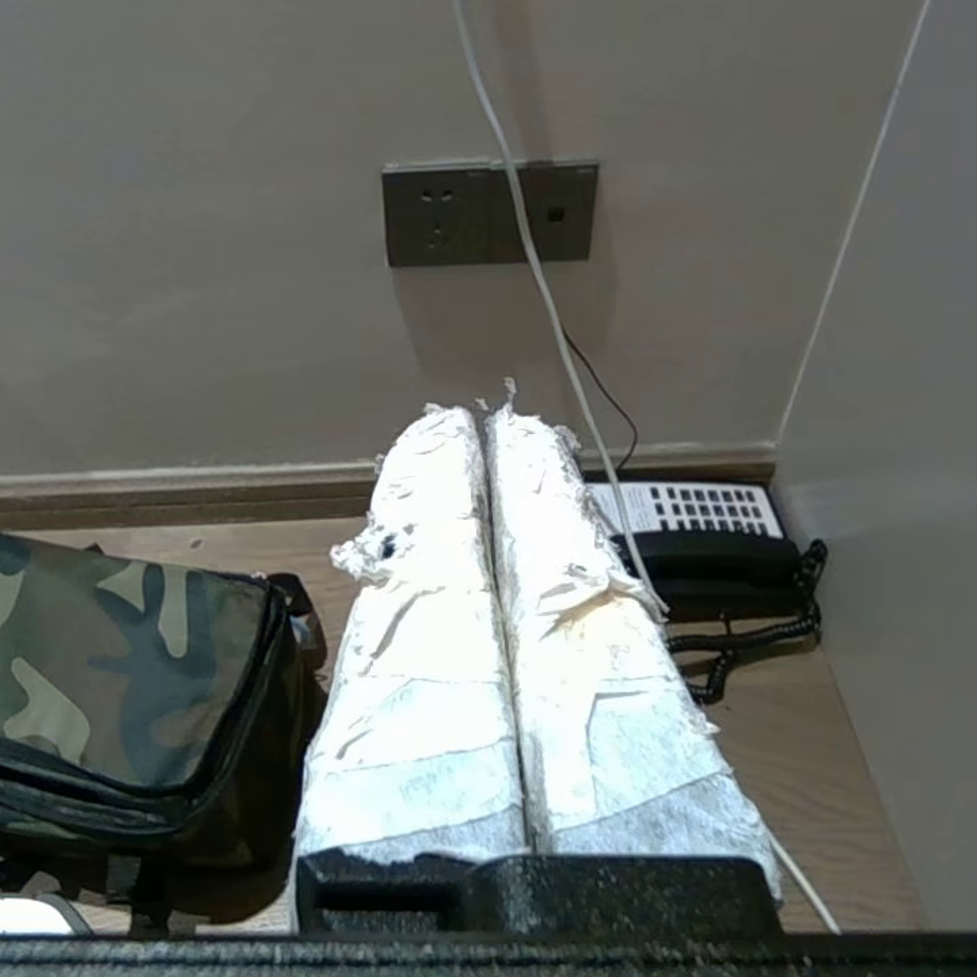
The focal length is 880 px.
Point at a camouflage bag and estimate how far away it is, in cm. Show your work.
Position in the image: (79, 687)
Edges: (50, 861), (105, 555)
Size in pixels = √((105 − 50)² + (861 − 555)²) = 311 px
True size ≈ 24.0 cm
Distance from the camera = focal length × true size / size in pixels = 880 × 24.0 / 311 = 67.9 cm
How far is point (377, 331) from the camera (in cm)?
83.8
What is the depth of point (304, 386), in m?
0.884
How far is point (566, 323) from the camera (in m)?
0.836
